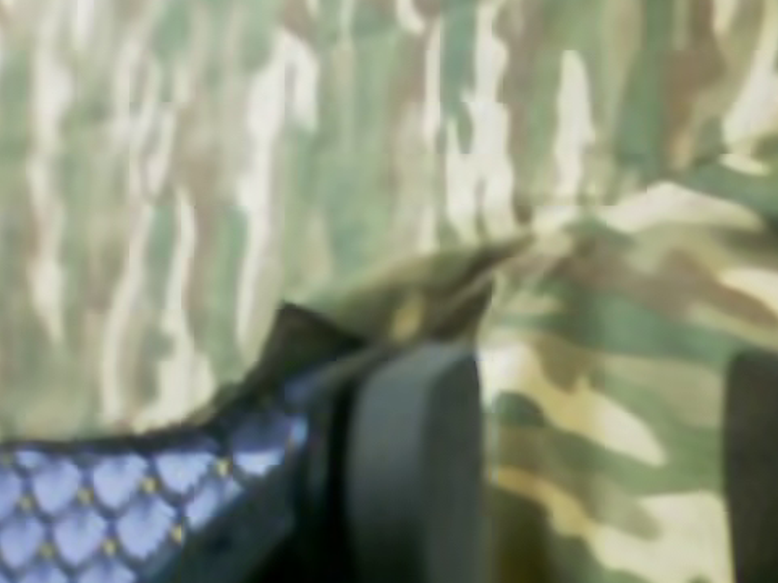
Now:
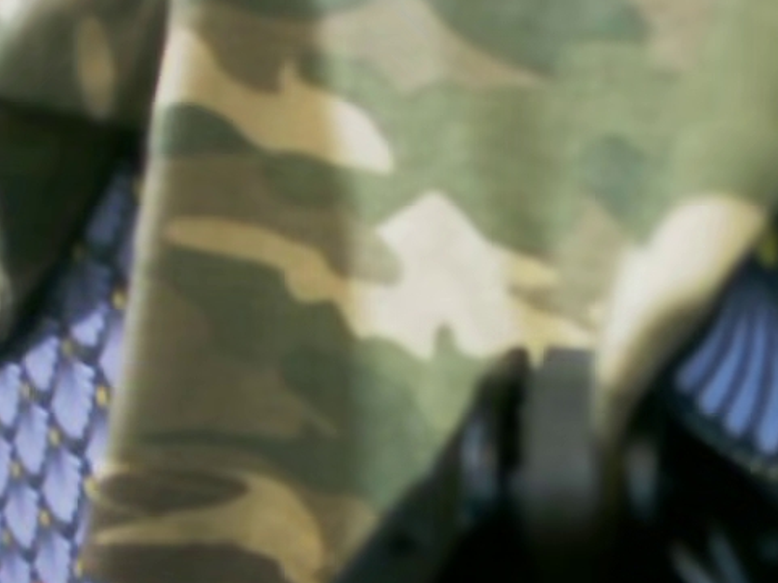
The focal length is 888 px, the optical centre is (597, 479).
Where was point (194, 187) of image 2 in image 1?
[509, 448]
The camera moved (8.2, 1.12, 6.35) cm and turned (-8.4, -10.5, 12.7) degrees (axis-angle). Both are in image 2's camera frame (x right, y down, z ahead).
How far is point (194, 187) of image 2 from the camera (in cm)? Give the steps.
Match in image 1: (509, 448)
Lens distortion: small
With the camera's turn undone = (509, 448) rotated by (8.4, 10.5, -12.7) degrees = (652, 319)
Shift in x = 652 − 194 = 458 px
Pixels from centre = 652 − 597 = 55 px
Depth = (focal length × move right − pixels from centre × move ahead) / shift = (888 × 8.2 − 55 × 6.35) / 458 = (7281.6 − 349.25) / 458 = 6932.35 / 458 = 15.1 cm
